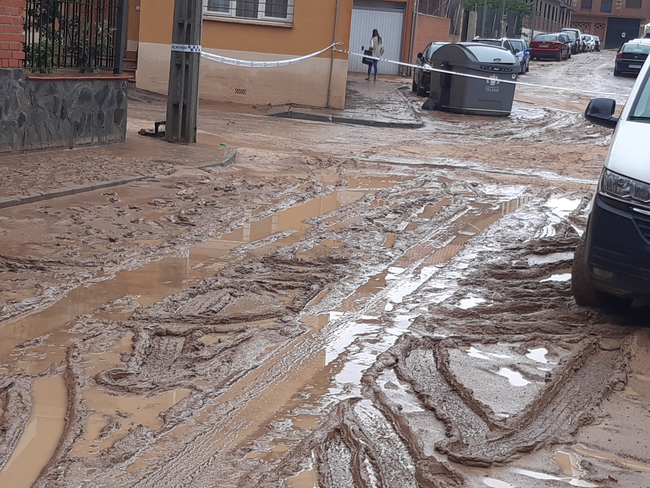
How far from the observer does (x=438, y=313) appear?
548 centimetres

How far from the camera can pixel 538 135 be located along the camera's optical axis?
61.2 feet

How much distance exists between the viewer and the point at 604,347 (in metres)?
5.00

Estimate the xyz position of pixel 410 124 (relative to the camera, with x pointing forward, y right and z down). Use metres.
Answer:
(18.38, 1.93, -2.69)

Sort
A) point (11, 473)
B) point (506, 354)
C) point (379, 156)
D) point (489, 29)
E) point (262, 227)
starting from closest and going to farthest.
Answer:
1. point (11, 473)
2. point (506, 354)
3. point (262, 227)
4. point (379, 156)
5. point (489, 29)

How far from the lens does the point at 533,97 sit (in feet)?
91.1

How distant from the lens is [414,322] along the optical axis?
5.27m

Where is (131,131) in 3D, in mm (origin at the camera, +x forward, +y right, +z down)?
(13828, -3291, -1901)

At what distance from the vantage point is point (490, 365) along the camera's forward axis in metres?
4.60

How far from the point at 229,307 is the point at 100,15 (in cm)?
825

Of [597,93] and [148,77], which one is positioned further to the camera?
[597,93]

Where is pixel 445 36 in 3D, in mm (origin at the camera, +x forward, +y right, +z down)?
(38406, 5680, -9759)

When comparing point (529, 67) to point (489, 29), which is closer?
point (529, 67)

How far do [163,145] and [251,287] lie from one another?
7.08 meters

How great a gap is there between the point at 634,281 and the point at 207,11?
56.4 ft

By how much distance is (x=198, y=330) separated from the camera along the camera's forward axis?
486 centimetres

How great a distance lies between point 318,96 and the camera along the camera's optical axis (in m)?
20.1

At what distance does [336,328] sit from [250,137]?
10.2m

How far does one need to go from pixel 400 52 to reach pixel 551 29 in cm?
4721

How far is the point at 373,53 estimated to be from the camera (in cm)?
2961

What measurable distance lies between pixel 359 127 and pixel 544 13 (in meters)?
62.5

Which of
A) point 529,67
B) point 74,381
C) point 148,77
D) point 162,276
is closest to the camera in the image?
point 74,381

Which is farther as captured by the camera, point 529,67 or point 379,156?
point 529,67
